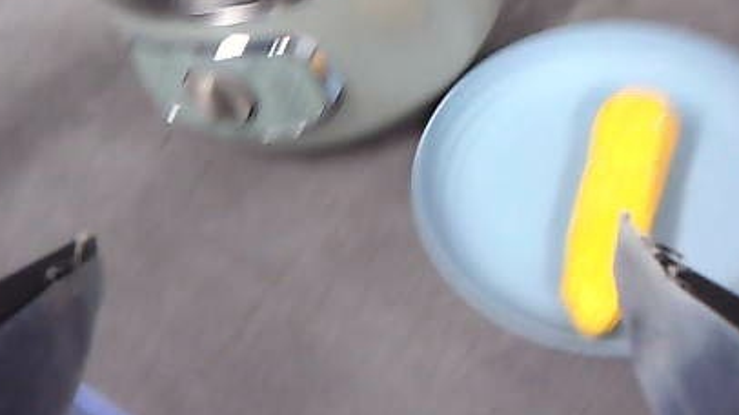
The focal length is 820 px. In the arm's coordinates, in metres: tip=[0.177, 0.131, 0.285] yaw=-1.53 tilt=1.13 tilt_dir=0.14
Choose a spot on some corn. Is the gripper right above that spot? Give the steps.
Corn: at (619, 201)
Going straight down, the gripper lands: below the image
Offset right in the image ≈ 0.079 m
Offset up in the image ≈ 0.161 m
Image right, in the arm's axes = (cos(yaw), sin(yaw)) = (cos(-1.53), sin(-1.53)) = (0.041, -0.999)
Image up, in the arm's axes = (-sin(yaw), cos(yaw)) = (0.999, 0.041)
Move = offset right × image right + offset up × image up = 0.079 × (0.041, -0.999) + 0.161 × (0.999, 0.041) = (0.164, -0.072) m
Goal = tip + move = (0.177, 0.131) + (0.164, -0.072) = (0.341, 0.059) m
Length of the move = √(0.164² + (-0.072)²) = 0.179 m
Lined up (within 0.02 m)? 0.179 ≥ 0.02, so no
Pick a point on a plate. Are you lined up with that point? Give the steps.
Plate: at (496, 193)
Going straight down, the gripper lands: below the image
Offset right in the image ≈ 0.021 m
Offset up in the image ≈ 0.196 m
Image right, in the arm's axes = (cos(yaw), sin(yaw)) = (cos(-1.53), sin(-1.53)) = (0.041, -0.999)
Image up, in the arm's axes = (-sin(yaw), cos(yaw)) = (0.999, 0.041)
Move = offset right × image right + offset up × image up = 0.021 × (0.041, -0.999) + 0.196 × (0.999, 0.041) = (0.197, -0.013) m
Goal = tip + move = (0.177, 0.131) + (0.197, -0.013) = (0.374, 0.118) m
Length of the move = √(0.197² + (-0.013)²) = 0.197 m
Lined up (within 0.02 m)? 0.197 ≥ 0.02, so no
